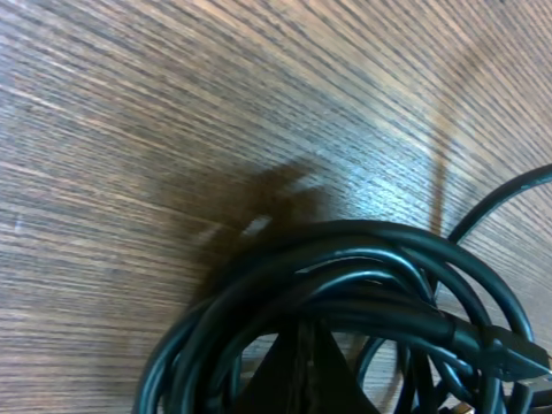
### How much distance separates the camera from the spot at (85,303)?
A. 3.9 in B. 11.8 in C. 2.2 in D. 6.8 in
A

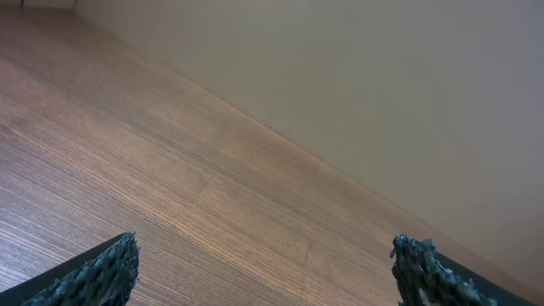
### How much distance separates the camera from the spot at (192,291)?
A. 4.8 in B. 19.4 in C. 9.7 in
C

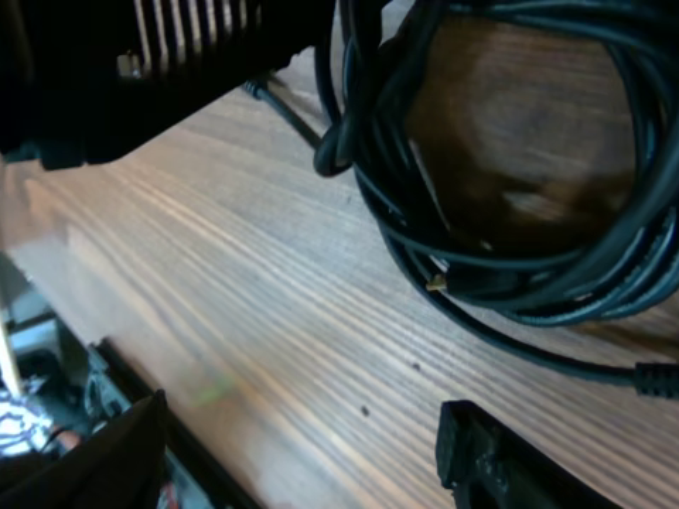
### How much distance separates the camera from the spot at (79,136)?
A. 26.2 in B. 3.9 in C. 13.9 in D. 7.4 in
B

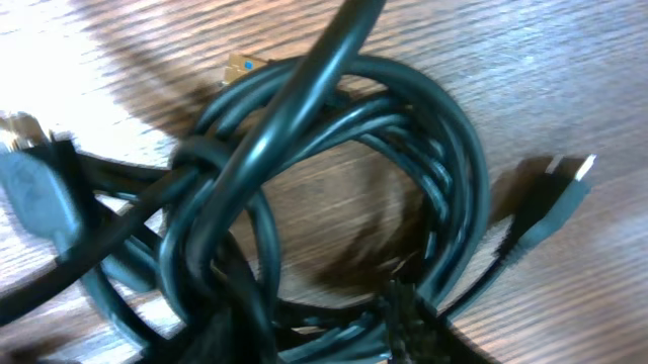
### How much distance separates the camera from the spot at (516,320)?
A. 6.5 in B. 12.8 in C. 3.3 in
A

